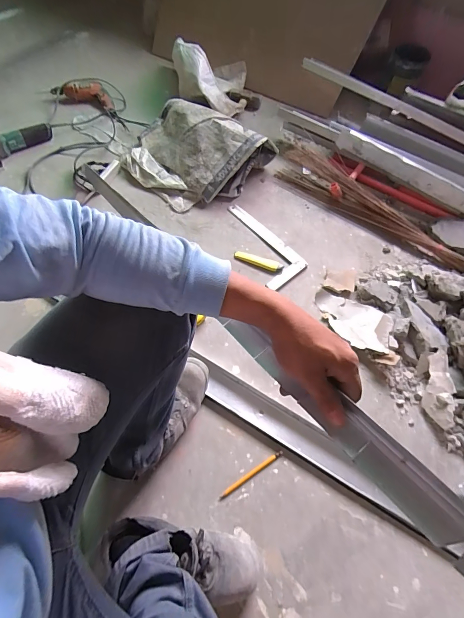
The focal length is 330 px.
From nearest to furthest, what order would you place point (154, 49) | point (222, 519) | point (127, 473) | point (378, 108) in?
point (127, 473) → point (222, 519) → point (378, 108) → point (154, 49)

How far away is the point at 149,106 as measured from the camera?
1547 millimetres

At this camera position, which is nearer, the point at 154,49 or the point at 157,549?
the point at 157,549

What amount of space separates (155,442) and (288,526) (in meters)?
0.334

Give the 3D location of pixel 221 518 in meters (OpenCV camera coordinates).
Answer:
(-0.022, 0.428, 0.708)

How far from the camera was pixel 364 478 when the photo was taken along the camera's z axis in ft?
2.467

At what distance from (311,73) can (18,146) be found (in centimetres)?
121.5

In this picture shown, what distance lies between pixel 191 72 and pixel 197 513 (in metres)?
1.500

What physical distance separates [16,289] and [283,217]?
965 mm

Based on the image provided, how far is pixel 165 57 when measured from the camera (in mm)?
1616

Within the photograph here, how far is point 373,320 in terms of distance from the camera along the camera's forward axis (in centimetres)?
91.3

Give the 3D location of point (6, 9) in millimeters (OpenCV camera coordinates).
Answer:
(-1314, -1742, 1819)

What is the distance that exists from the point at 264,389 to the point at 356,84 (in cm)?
124.8

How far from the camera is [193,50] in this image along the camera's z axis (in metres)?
1.266

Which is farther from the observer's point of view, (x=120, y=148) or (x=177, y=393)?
(x=120, y=148)

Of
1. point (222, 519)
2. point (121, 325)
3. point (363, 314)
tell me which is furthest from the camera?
point (363, 314)

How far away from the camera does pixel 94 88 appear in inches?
54.19

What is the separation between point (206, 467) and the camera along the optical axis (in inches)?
29.68

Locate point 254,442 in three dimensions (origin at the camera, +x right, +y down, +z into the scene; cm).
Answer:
(5.1, 30.3, 78.1)

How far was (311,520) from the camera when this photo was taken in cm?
71.5

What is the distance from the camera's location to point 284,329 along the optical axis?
1.153ft

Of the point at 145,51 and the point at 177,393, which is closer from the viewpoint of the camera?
the point at 177,393

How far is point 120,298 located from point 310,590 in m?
0.671
